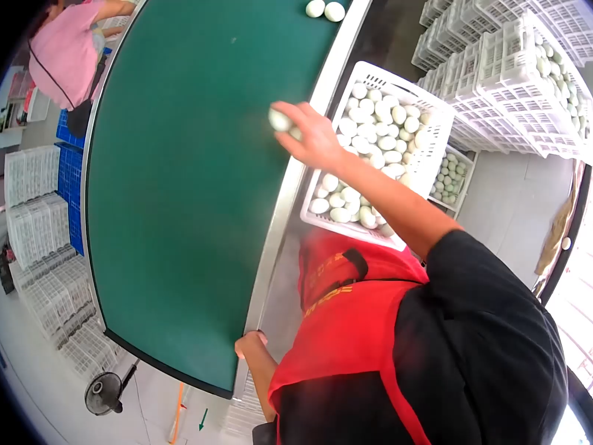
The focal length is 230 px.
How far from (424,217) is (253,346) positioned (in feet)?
1.737

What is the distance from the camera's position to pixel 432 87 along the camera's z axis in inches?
31.31

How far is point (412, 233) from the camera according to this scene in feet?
1.152

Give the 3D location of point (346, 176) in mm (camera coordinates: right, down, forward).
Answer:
(84, -79, 377)

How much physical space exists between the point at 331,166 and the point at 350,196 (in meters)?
0.257

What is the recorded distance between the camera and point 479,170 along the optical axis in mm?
970

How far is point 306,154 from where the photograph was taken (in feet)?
1.249

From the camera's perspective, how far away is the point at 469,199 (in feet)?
3.343

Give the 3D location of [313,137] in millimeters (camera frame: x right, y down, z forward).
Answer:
(27, -143, 362)

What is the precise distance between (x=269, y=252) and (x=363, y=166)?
293 millimetres

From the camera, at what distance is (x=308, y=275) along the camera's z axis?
629 mm

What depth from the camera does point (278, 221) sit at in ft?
1.664

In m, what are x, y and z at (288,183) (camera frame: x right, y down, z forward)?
(-0.017, -0.083, 0.481)

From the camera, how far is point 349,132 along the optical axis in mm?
613

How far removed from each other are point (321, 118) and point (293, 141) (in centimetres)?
6.7

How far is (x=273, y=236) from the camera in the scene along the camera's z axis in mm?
519

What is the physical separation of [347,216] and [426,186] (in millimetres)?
245
